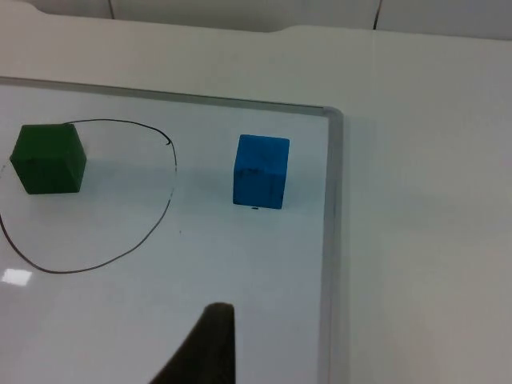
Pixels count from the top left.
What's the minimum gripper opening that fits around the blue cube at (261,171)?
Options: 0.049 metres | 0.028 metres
0.049 metres

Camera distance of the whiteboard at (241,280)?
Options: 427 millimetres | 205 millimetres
427 millimetres

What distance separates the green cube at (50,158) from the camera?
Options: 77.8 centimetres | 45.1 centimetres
45.1 centimetres

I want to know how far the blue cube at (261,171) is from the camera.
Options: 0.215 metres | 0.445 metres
0.445 metres

